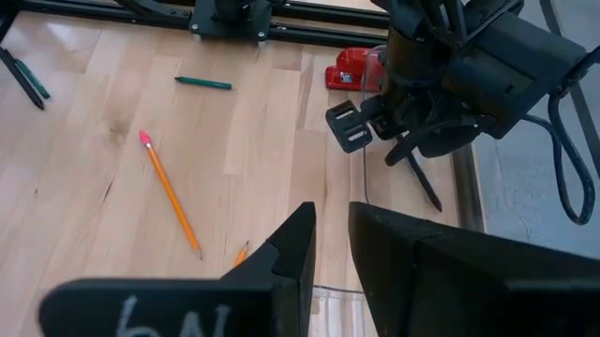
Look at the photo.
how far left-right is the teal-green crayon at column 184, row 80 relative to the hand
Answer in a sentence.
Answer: For the fingers to line up with the teal-green crayon at column 184, row 80, the hand should shift 18.6 centimeters left.
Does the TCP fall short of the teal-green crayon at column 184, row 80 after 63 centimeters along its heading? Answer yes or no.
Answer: No
